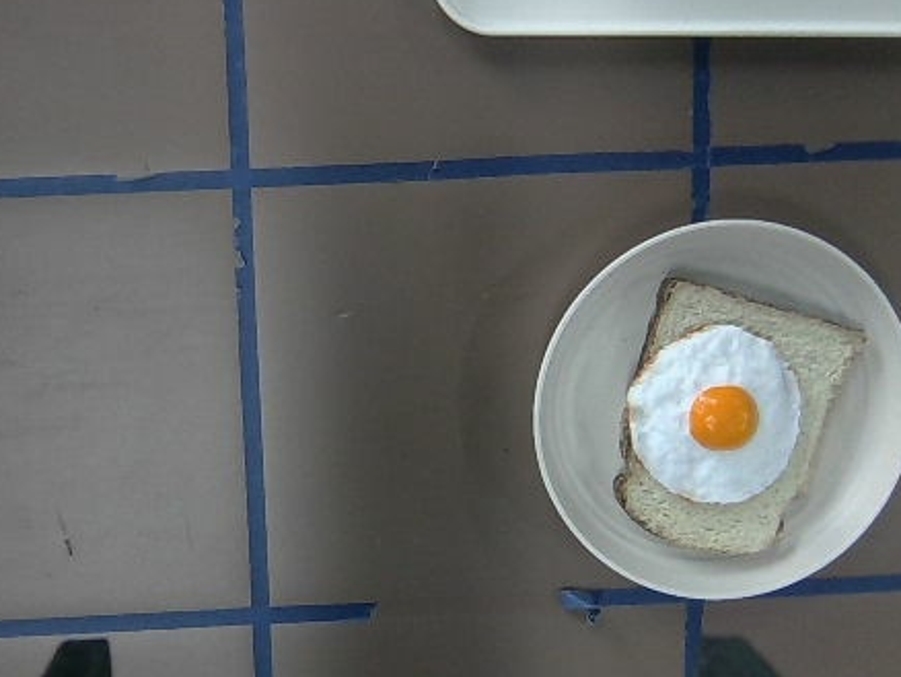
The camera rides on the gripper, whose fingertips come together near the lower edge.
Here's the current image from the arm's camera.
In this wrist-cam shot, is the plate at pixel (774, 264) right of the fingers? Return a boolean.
True
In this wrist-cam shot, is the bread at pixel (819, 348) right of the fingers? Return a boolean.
True
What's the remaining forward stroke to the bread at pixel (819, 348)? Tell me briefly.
The bread at pixel (819, 348) is 334 mm ahead.
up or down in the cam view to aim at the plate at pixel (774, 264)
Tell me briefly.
Camera frame says up.
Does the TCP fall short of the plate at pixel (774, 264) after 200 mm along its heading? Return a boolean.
True
